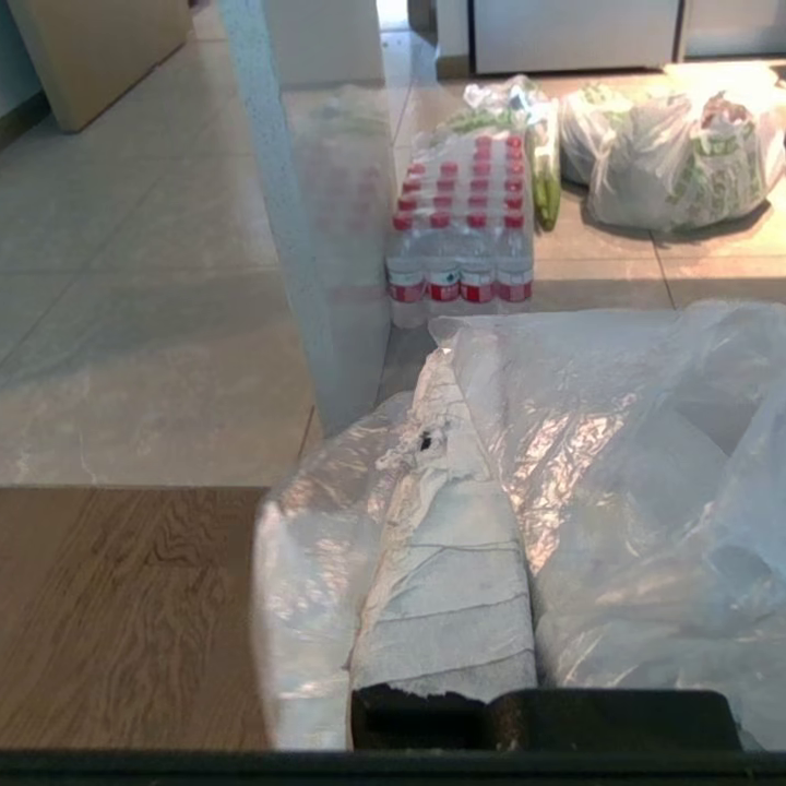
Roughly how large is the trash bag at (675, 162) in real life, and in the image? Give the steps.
True size ≈ 39.4 cm
Edges: (594, 166), (784, 157)
Size in the image = √((784 − 594)² + (166 − 157)²) = 190 px
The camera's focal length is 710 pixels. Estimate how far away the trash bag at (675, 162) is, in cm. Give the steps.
Depth = focal length × true size / size in the image = 710 × 39.4 / 190 = 147.2 cm
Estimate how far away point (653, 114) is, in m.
1.467
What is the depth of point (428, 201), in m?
1.237
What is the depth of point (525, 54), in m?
2.329
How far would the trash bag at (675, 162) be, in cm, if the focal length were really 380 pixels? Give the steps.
Depth = focal length × true size / size in the image = 380 × 39.4 / 190 = 78.8 cm
